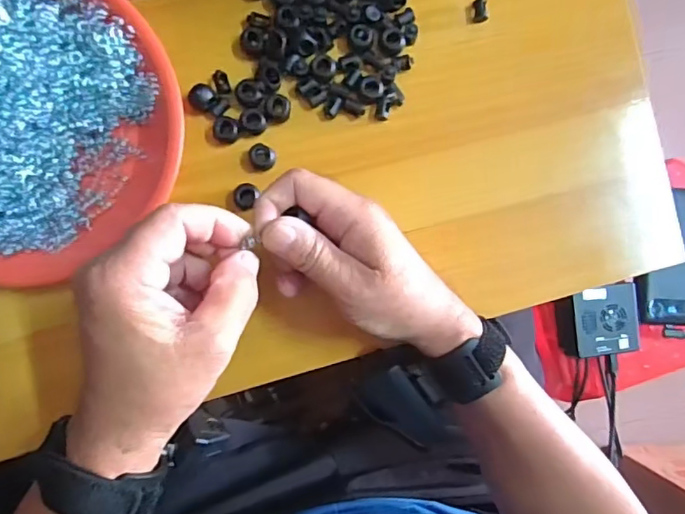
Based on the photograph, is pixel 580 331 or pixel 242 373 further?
pixel 580 331

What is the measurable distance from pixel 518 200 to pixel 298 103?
0.17 metres

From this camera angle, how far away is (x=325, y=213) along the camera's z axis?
31.5 cm

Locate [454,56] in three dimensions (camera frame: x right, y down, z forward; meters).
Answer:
(0.079, -0.136, 0.390)

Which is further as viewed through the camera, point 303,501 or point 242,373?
point 303,501

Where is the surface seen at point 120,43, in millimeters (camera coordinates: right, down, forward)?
(-133, -128, 364)

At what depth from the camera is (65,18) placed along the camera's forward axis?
362 mm

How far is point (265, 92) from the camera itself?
14.93 inches

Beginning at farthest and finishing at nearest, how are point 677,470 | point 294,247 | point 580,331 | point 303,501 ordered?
point 677,470, point 580,331, point 303,501, point 294,247

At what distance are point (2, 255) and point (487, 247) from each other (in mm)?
319

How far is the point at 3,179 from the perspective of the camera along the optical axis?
358 mm

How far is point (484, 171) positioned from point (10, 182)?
30.6 cm

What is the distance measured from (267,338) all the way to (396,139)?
0.544 ft

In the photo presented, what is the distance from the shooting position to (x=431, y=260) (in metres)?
0.40

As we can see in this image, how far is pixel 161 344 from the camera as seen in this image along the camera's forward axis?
0.866 ft

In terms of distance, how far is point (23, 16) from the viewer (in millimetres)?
355

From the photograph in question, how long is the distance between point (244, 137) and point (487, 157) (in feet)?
0.55

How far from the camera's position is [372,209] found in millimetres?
317

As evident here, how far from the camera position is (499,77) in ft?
1.28

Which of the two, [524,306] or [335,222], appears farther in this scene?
[524,306]

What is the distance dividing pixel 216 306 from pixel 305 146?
153 millimetres

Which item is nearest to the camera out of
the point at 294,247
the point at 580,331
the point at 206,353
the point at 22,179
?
the point at 206,353

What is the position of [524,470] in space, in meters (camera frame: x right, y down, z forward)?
(0.119, 0.140, 0.332)
